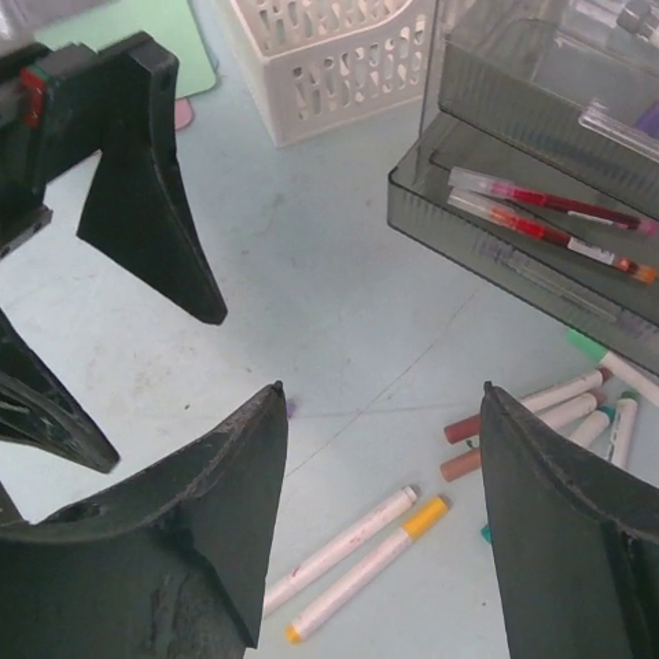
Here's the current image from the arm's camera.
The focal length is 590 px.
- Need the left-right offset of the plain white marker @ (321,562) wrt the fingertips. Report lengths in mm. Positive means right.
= -39
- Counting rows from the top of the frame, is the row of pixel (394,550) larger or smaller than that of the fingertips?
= larger
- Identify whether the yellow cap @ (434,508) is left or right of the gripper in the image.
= right
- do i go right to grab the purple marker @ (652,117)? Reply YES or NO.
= YES
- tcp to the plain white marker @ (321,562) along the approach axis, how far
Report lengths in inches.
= 1.4
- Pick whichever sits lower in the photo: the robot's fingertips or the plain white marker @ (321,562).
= the plain white marker @ (321,562)
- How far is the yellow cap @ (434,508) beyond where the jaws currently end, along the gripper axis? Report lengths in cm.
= 6.6
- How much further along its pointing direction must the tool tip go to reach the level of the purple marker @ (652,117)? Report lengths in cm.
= 24.0
